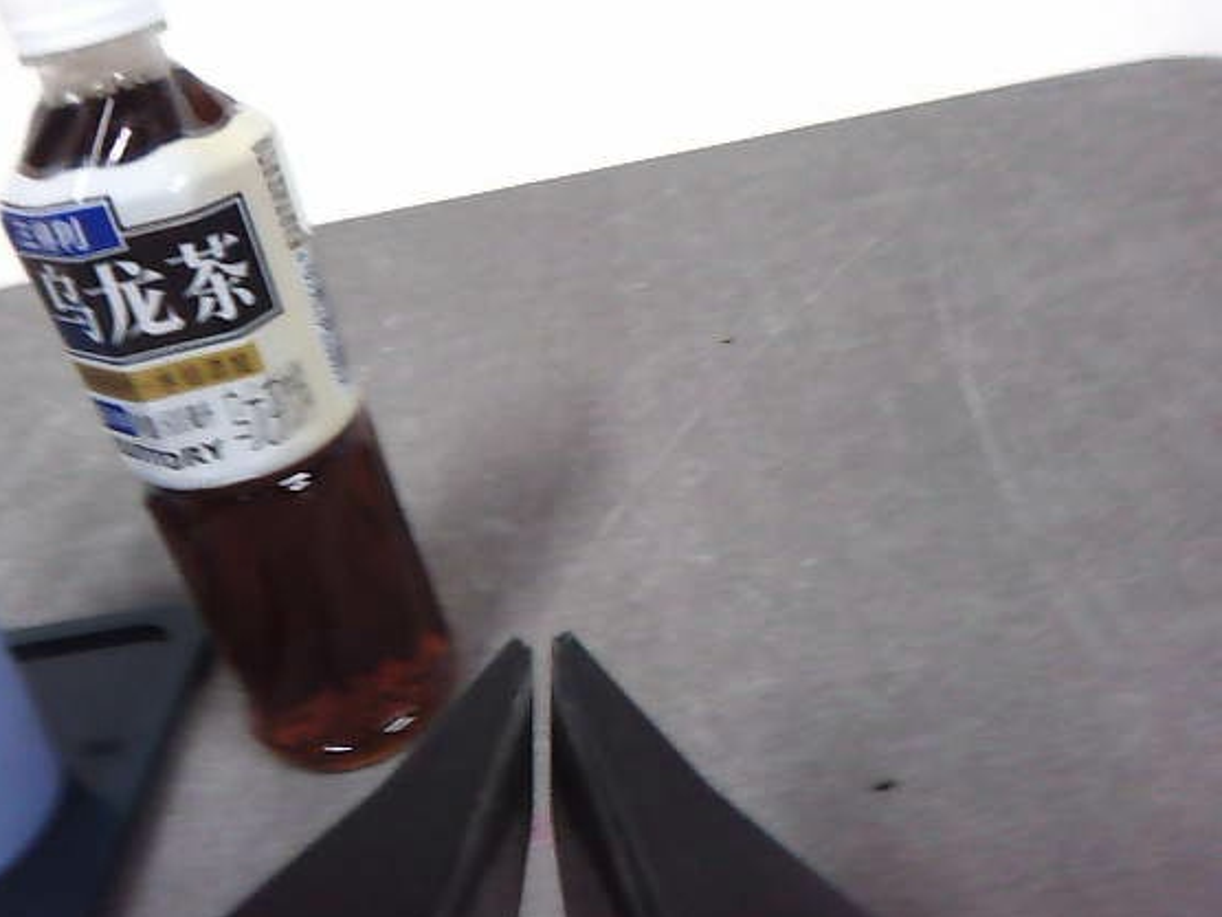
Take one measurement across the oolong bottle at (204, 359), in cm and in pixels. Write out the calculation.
True size: about 5.9 cm
Edge pixels: (97, 413), (323, 300)
Apparent size = sqrt((323 - 97)^2 + (413 - 300)^2) = 253 px
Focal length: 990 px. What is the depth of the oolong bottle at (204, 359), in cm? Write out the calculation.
Depth = focal length * true size / apparent size = 990 * 5.9 / 253 = 23.1 cm
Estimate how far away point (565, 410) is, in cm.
42.0
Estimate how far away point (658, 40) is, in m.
0.637
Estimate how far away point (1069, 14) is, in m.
0.631
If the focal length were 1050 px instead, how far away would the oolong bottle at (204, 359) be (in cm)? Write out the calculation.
Depth = focal length * true size / apparent size = 1050 * 5.9 / 253 = 24.5 cm
